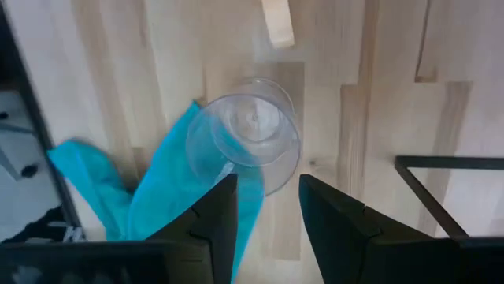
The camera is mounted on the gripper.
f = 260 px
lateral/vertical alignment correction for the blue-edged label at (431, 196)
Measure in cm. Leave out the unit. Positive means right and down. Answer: no blue-edged label in view
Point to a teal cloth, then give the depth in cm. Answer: (138, 196), 25.5cm
